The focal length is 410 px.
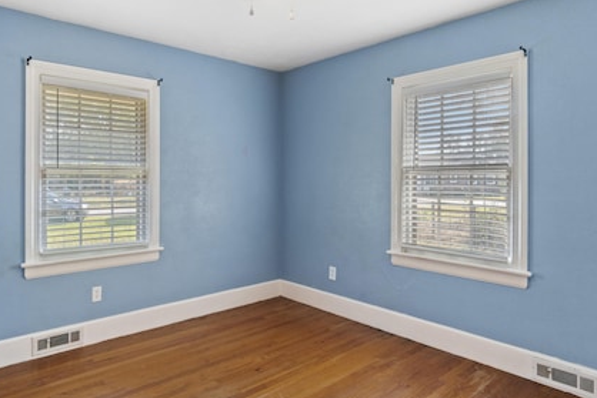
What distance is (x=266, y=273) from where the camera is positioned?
14.7ft

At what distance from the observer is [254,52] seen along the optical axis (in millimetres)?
3807

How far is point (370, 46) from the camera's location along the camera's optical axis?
3665 mm

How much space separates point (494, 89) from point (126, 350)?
3.33m

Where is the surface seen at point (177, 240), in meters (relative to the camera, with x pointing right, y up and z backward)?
(-1.13, -0.38, -3.73)

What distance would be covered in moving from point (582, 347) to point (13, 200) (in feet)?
12.6

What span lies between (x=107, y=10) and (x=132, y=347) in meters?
2.54

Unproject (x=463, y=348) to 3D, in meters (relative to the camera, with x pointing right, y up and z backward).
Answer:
(1.21, -1.10, -3.10)

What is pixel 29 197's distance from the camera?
2.85 meters

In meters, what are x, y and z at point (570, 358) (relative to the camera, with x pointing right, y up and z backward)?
(1.66, -0.98, -2.61)

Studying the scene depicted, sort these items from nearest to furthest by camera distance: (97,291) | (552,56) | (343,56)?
(552,56) → (97,291) → (343,56)

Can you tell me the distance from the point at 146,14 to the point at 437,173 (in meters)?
2.51

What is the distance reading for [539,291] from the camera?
275cm

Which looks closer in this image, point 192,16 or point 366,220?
point 192,16

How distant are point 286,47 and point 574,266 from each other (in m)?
2.78

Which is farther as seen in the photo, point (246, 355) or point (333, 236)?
point (333, 236)

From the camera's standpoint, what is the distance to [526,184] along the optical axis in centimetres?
277

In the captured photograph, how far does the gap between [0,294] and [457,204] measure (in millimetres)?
3365

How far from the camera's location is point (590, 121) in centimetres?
251

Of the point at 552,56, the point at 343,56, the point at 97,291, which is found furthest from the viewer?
the point at 343,56

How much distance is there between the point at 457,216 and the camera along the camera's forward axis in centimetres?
315

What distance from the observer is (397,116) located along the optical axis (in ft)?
11.4

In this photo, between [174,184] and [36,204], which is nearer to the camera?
[36,204]
